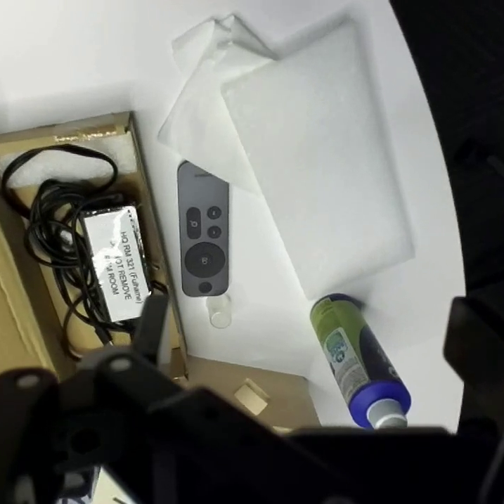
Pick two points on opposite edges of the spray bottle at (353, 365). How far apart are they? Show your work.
Real size ≈ 4.8 cm
Edge pixels: (333, 375), (384, 352)
Size in the image = √((384 - 333)² + (375 - 352)²) = 56 px
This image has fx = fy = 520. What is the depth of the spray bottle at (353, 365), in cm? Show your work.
Distance from the camera = focal length · real size / size in the image = 520 · 4.8 / 56 = 44.6 cm
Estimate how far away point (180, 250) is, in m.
0.495
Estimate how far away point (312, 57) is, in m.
0.415
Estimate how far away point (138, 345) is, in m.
0.126
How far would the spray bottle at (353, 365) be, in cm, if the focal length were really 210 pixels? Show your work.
Distance from the camera = focal length · real size / size in the image = 210 · 4.8 / 56 = 18.0 cm
